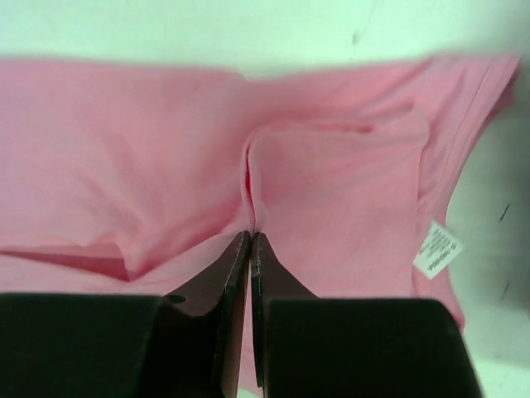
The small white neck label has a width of 3.2 centimeters.
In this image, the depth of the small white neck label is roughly 22.0 centimeters.
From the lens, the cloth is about 21.3 centimeters away.
